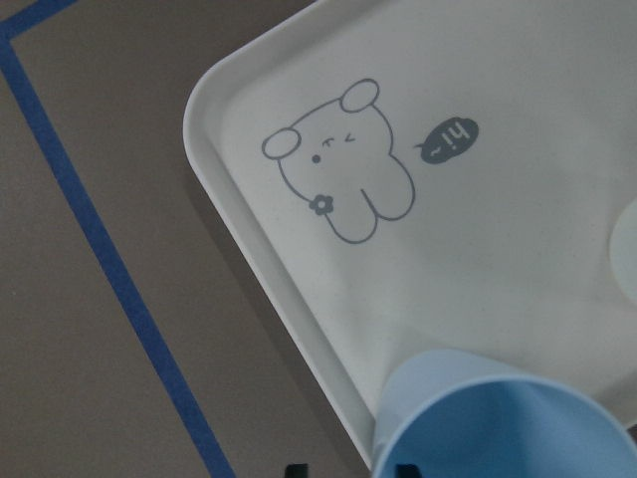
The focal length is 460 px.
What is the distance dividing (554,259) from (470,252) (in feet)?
0.12

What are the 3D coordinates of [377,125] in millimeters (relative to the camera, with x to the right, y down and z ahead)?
(27, -52, 209)

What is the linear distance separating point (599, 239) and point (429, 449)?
4.73 inches

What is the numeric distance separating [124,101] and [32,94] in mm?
45

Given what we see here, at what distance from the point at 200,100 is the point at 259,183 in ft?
0.15

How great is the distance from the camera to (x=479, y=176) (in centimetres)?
20.7

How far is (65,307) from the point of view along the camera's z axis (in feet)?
0.70

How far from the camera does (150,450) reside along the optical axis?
8.34 inches

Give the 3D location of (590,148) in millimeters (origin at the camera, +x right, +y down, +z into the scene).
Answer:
(121, -41, 206)

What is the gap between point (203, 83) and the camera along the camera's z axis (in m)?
0.20

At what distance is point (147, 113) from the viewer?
0.21m

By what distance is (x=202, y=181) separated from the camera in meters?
0.20

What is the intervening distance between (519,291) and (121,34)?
217 millimetres

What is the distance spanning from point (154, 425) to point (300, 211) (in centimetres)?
11.9

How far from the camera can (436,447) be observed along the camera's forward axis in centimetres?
20.7

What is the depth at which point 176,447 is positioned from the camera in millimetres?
211

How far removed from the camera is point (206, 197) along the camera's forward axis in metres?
0.21

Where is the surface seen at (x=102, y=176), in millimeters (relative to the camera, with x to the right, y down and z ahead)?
(-101, -30, 216)
